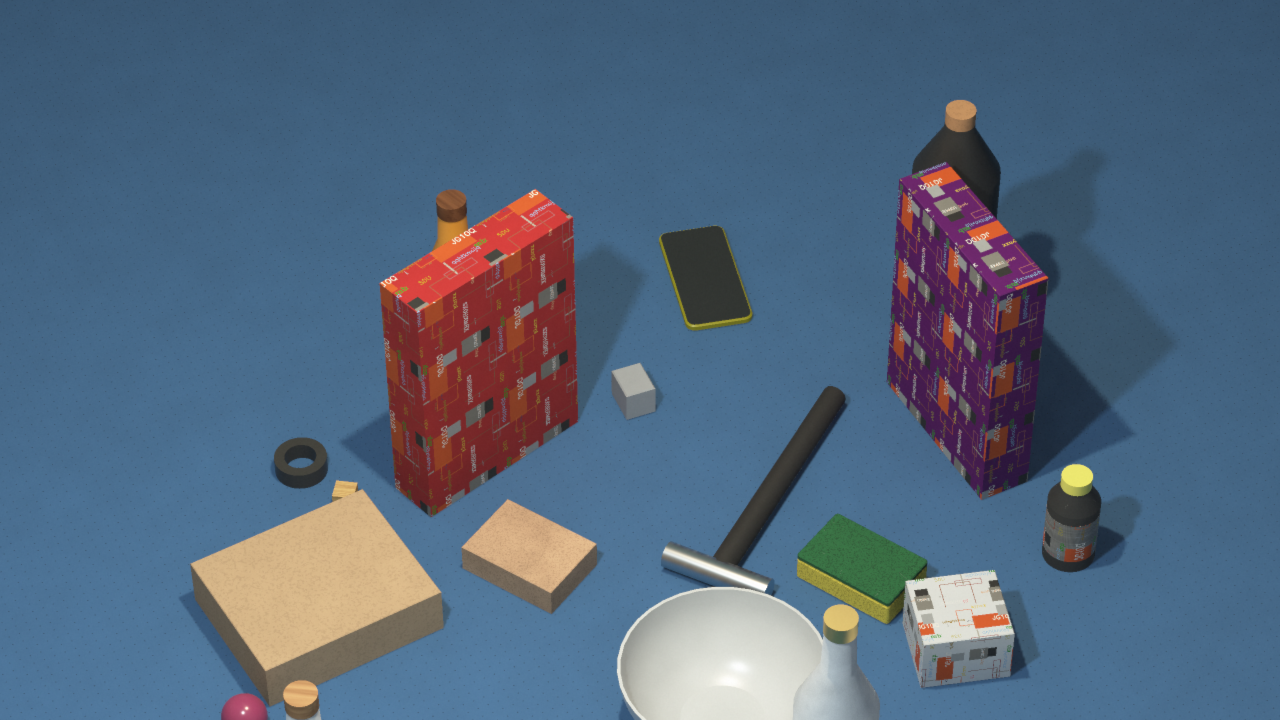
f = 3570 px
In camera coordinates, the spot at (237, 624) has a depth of 11.1 ft.
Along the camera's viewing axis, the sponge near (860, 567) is 11.3 ft out.
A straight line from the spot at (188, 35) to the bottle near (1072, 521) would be 4.1 ft long.
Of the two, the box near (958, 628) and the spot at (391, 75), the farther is the spot at (391, 75).
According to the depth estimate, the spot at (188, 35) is 13.4 ft from the camera.
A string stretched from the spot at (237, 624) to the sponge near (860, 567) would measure 2.0 ft.
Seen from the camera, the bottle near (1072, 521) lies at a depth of 11.3 ft.
